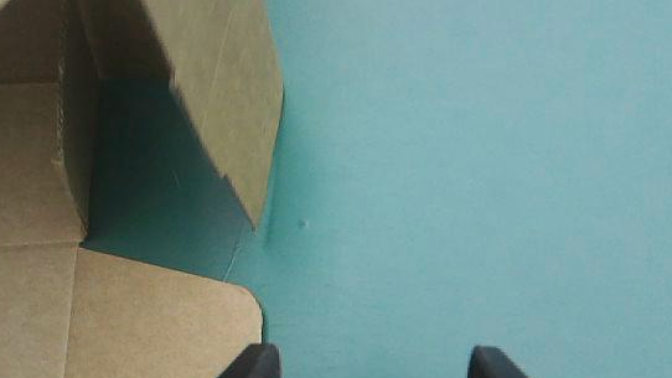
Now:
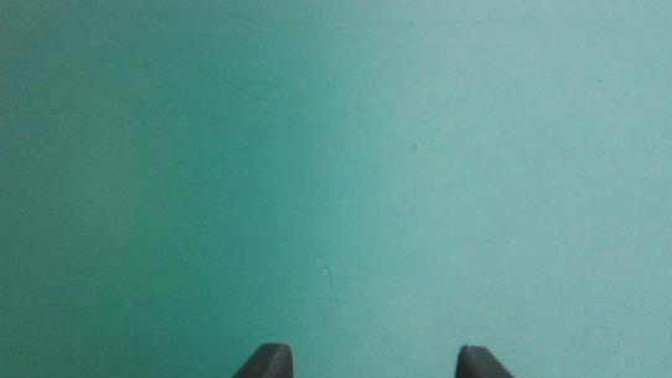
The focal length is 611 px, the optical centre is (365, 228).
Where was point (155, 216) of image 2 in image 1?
out of view
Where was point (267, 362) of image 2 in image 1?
on the gripper
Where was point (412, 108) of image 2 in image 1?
out of view
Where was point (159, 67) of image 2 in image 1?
out of view
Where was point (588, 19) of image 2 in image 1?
out of view
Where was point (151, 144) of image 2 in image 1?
out of view
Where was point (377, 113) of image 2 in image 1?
out of view
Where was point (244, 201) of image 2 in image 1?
out of view
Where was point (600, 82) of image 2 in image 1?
out of view
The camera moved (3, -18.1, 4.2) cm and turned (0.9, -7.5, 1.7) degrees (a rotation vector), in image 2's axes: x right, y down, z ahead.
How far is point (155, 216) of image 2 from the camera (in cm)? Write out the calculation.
Match in image 1: out of view, so can't triangulate
Estimated depth ≈ 36.8 cm
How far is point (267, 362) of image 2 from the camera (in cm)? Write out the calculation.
Match in image 1: it moves with the camera, so can't triangulate
Estimated depth ≈ 10.7 cm
